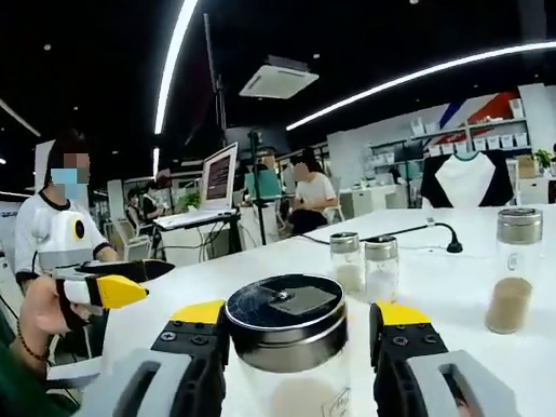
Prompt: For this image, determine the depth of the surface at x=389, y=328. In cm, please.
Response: ~7.3 cm

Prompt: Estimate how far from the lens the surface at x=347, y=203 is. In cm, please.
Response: ~355.1 cm

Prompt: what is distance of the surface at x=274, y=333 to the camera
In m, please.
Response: ~0.069 m

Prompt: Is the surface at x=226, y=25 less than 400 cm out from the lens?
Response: yes

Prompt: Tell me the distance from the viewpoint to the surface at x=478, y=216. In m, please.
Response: ~0.562 m

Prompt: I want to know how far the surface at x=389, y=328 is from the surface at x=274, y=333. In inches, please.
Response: ~1.8 in

